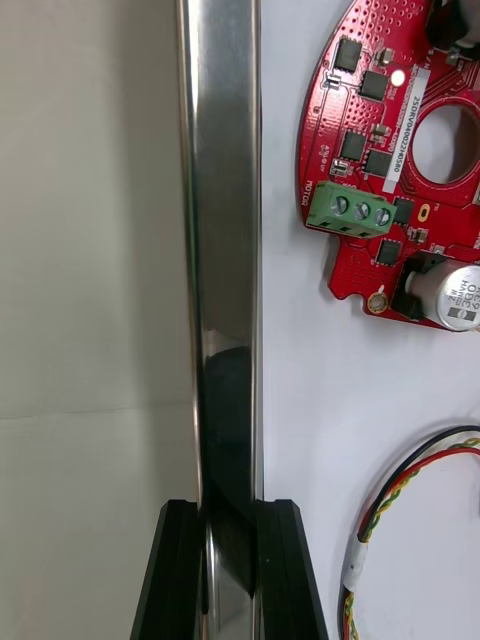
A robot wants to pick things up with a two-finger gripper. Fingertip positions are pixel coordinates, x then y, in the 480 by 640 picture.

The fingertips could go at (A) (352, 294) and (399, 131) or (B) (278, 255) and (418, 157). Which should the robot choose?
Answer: A

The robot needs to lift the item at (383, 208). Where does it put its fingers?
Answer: [[280, 213], [406, 202]]

